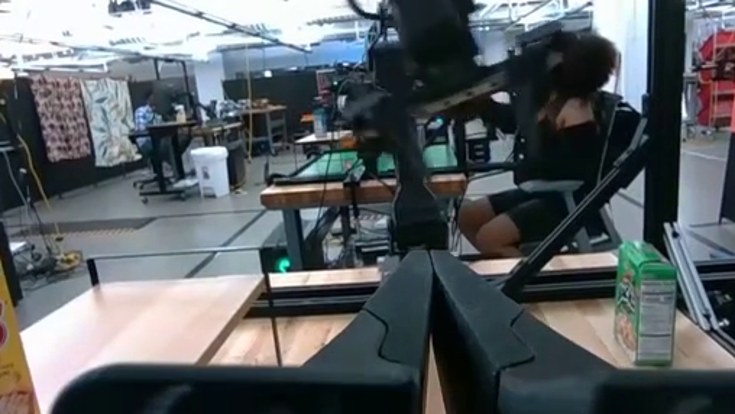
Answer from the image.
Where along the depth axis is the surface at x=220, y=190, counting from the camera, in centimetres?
~513 centimetres.
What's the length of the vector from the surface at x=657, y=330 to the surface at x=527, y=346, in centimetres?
~56 centimetres.
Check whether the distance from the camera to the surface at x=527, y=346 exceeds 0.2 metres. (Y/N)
N.
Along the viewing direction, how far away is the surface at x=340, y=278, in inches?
~33 inches.
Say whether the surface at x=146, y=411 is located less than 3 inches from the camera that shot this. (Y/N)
Y.
